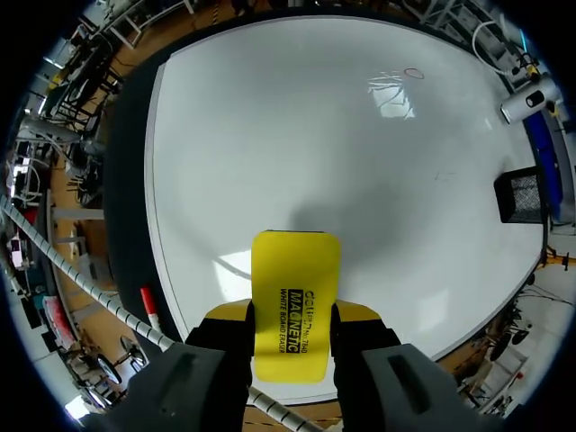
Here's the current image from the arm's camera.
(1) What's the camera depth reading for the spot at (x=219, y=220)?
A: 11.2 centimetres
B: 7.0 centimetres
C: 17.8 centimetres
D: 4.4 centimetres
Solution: C
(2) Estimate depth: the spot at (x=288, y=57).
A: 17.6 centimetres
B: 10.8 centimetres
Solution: A
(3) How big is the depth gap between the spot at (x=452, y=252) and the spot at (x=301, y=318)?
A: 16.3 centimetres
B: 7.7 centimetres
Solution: B
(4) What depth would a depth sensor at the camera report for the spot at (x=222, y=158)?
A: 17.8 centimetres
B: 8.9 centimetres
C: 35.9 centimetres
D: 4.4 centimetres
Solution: A
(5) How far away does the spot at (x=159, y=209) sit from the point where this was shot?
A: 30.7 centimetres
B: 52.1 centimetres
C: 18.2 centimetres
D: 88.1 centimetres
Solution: C
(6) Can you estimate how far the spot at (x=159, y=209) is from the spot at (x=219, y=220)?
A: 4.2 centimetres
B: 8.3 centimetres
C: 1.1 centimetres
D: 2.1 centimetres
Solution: B
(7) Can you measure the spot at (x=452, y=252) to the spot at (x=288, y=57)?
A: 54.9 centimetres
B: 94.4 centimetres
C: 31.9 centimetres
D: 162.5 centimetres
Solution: C
